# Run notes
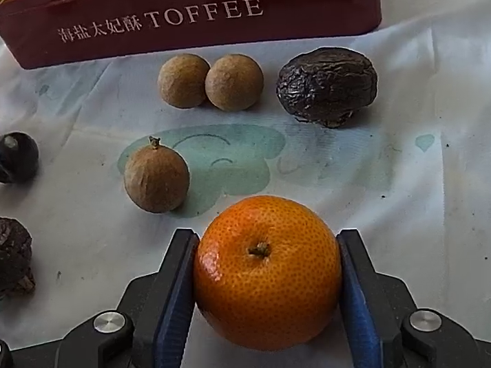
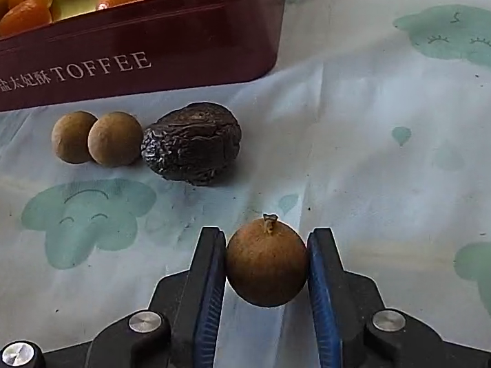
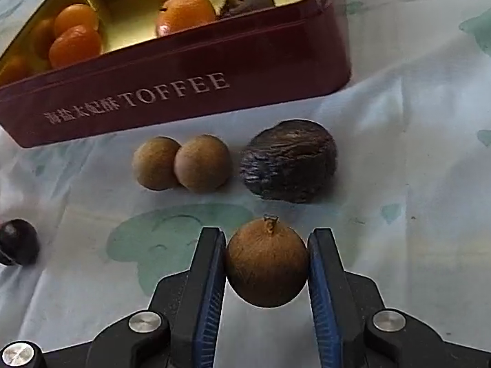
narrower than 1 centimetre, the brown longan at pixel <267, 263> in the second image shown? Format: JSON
{"value": false}
